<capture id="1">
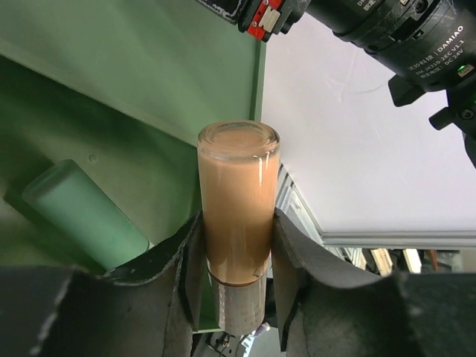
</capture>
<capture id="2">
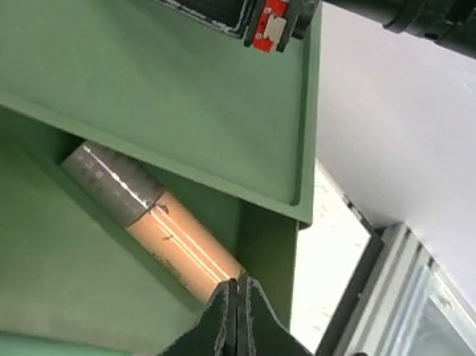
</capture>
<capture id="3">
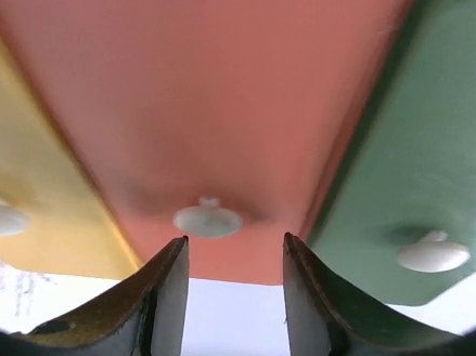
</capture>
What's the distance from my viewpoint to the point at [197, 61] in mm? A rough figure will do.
82 millimeters

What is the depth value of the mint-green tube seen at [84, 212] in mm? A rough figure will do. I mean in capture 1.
163 millimeters

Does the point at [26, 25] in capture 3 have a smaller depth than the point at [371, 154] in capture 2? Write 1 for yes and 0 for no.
1

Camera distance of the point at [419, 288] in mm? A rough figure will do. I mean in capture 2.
689 millimeters

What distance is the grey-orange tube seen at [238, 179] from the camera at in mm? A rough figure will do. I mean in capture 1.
104 millimeters

